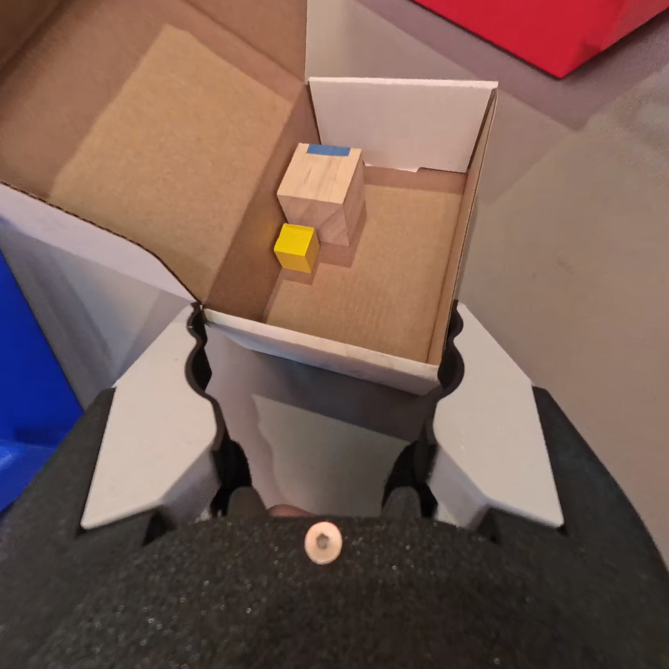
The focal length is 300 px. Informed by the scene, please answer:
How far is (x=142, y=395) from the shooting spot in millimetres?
81

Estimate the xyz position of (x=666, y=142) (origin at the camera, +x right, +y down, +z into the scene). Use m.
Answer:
(0.206, -0.120, 0.192)

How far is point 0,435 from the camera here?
0.397ft

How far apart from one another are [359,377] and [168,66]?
17.5 cm

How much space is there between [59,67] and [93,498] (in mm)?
168

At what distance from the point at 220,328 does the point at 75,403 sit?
12.0cm

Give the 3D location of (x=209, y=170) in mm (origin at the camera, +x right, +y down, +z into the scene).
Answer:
(-60, -78, 142)

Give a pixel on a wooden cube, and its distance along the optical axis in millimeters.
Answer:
[319, 189], 162 millimeters

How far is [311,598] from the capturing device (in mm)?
44

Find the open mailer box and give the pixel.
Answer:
(452, 243)

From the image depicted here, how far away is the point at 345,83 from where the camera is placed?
0.169m

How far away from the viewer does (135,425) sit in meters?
0.073

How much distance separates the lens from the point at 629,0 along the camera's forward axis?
16.6 cm

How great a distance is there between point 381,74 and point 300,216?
0.169 m

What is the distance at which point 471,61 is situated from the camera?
0.237 meters

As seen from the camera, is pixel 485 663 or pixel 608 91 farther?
pixel 608 91

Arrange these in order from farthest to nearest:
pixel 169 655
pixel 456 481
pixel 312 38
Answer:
1. pixel 312 38
2. pixel 456 481
3. pixel 169 655

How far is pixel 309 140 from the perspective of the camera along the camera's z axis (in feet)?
0.629

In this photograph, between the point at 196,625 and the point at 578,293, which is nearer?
the point at 196,625
